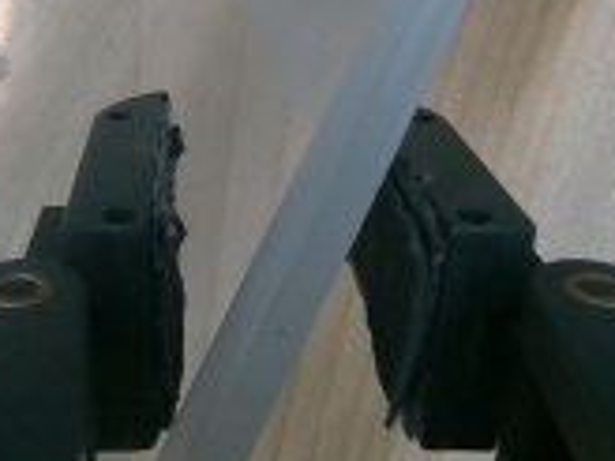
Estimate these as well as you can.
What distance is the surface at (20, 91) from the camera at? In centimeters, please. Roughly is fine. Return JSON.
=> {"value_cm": 16}
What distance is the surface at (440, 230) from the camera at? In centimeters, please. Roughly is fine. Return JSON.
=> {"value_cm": 8}
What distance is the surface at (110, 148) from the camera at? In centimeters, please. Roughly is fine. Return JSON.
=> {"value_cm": 10}
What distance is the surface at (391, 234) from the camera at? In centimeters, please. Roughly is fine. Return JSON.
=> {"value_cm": 9}
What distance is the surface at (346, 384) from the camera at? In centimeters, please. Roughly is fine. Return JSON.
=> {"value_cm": 16}
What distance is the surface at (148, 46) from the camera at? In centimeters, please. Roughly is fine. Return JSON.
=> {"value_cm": 16}
